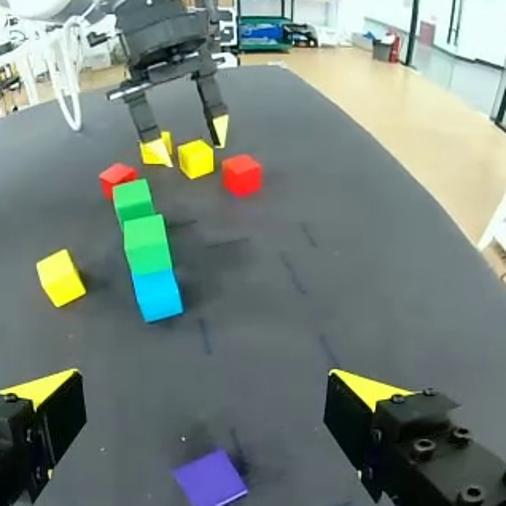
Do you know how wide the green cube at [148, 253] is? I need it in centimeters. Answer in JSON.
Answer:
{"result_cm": 2.7}
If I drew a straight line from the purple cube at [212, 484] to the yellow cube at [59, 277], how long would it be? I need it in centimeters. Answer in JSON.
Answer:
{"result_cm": 18.9}
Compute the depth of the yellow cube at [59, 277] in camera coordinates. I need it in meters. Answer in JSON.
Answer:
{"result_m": 0.248}
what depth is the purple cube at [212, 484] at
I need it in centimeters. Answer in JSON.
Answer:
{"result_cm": 14.6}
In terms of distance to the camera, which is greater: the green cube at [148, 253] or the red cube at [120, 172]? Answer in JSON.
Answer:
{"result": "red cube"}
